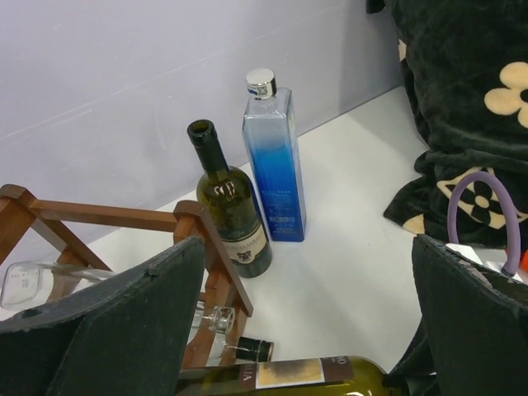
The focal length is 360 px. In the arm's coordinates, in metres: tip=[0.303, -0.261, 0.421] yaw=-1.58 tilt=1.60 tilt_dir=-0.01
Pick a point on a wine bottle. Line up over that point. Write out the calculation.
Wine bottle: pixel (341, 375)
Where the gripper would land: (325, 380)
Gap right in the picture ≈ 0.014 m
Gap up in the picture ≈ 0.004 m
Picture right, in the arm's axes = (cos(yaw), sin(yaw)) = (cos(-1.58), sin(-1.58)) = (-0.009, -1.000)
Picture up, in the arm's axes = (-sin(yaw), cos(yaw)) = (1.000, -0.009)
Move = gap right × picture right + gap up × picture up = 0.014 × (-0.009, -1.000) + 0.004 × (1.000, -0.009) = (0.004, -0.014) m
New position = tip + move = (0.303, -0.261) + (0.004, -0.014) = (0.307, -0.275) m
Length of the move = √(0.004² + (-0.014)²) = 0.015 m
Lined up before moving (within 0.02 m)? 0.015 < 0.02, so yes
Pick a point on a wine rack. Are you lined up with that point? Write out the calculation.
Wine rack: pixel (21, 212)
Where the gripper would land: (325, 380)
Gap right in the picture ≈ -0.321 m
Gap up in the picture ≈ 0.160 m
Picture right, in the arm's axes = (cos(yaw), sin(yaw)) = (cos(-1.58), sin(-1.58)) = (-0.009, -1.000)
Picture up, in the arm's axes = (-sin(yaw), cos(yaw)) = (1.000, -0.009)
Move = gap right × picture right + gap up × picture up = -0.321 × (-0.009, -1.000) + 0.160 × (1.000, -0.009) = (0.163, 0.320) m
New position = tip + move = (0.303, -0.261) + (0.163, 0.320) = (0.466, 0.059) m
Length of the move = √(0.163² + 0.320²) = 0.359 m
Lined up (within 0.02 m)? 0.359 ≥ 0.02, so no
